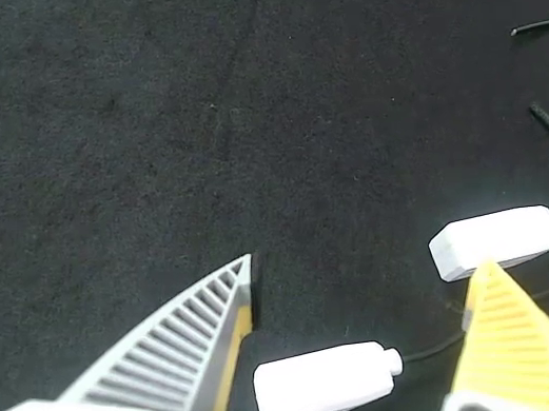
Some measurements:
From where this photo was taken, how far away is the surface at (331, 102)?
1. 76 cm
2. 43 cm
3. 132 cm
4. 25 cm
Answer:
4
Tell me the distance from the camera to the surface at (289, 333).
1. 13 cm
2. 32 cm
3. 8 cm
4. 21 cm
Answer:
4
What depth would a depth sensor at the camera report for the surface at (175, 168)?
1. 38 cm
2. 23 cm
Answer:
2
How far does the surface at (365, 292) lie from the point of view of this shot?
1. 21 cm
2. 40 cm
Answer:
1
Depth reading at the surface at (454, 204)?
1. 54 cm
2. 36 cm
3. 23 cm
Answer:
3
Straight-line distance, the surface at (239, 73) to the surface at (175, 168)?
1. 6 cm
2. 13 cm
Answer:
1
Tell me the distance from the camera to the surface at (239, 73).
1. 58 cm
2. 38 cm
3. 25 cm
Answer:
3
